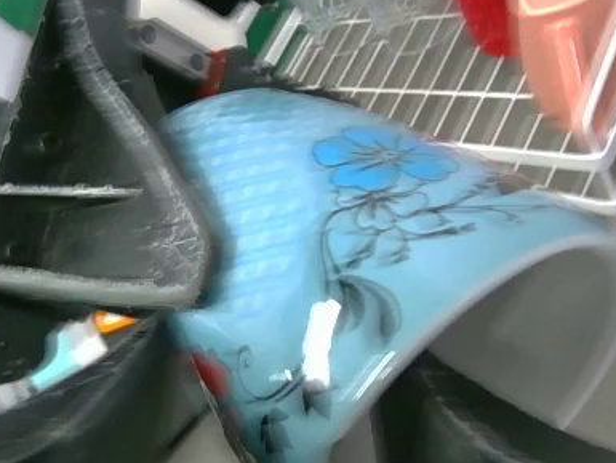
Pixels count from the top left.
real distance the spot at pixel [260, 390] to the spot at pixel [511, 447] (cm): 4.1
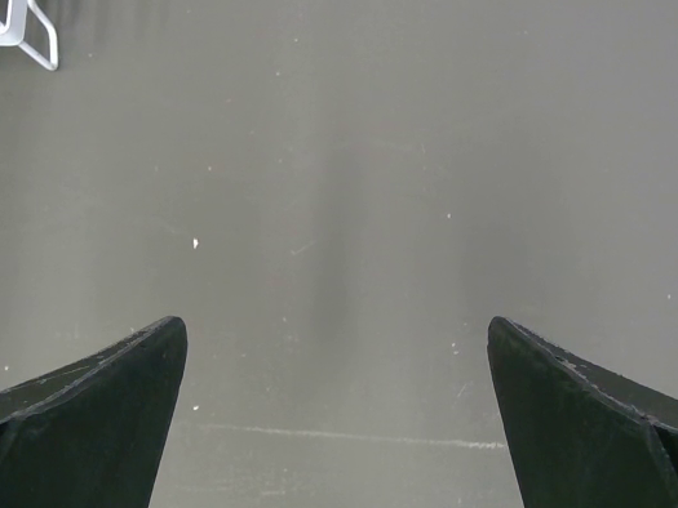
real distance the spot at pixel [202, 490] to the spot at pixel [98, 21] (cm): 33.1
